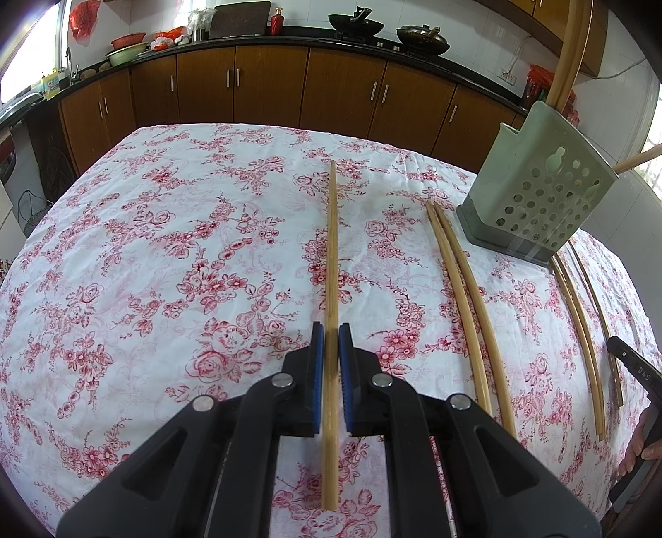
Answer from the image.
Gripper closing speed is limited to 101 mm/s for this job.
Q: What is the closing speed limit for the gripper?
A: 101 mm/s
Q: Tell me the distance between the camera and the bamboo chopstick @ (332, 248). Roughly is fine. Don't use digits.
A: Seventeen centimetres
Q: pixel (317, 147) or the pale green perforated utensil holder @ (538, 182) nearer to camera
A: The pale green perforated utensil holder @ (538, 182)
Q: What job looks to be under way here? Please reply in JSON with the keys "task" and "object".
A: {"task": "picking up sticks from the table, perhaps to put them in the holder", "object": "thin wooden sticks"}
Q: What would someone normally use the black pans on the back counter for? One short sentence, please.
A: They are normally used for cooking food on a stove.
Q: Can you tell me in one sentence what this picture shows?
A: Black gripper jaws reach toward a thin wooden stick on a table with a floral cloth, with more sticks and a pale green holder to the right and a kitchen counter behind.
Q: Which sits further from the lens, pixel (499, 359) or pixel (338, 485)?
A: Pixel (499, 359)
